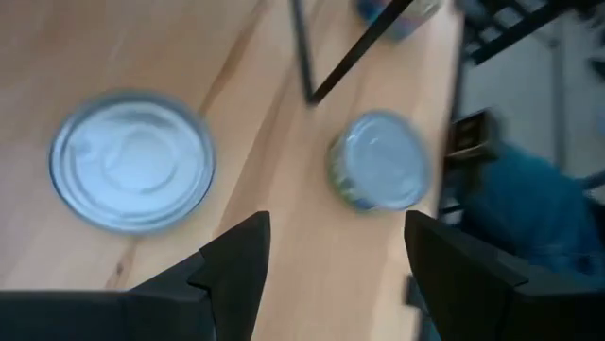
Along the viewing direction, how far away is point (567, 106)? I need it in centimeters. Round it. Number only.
207

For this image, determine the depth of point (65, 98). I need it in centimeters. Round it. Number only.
20

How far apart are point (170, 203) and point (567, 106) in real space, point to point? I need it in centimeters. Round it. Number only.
271

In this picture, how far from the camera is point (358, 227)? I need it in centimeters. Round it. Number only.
27

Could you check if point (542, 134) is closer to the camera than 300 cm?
Yes.

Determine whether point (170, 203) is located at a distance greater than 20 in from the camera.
No.

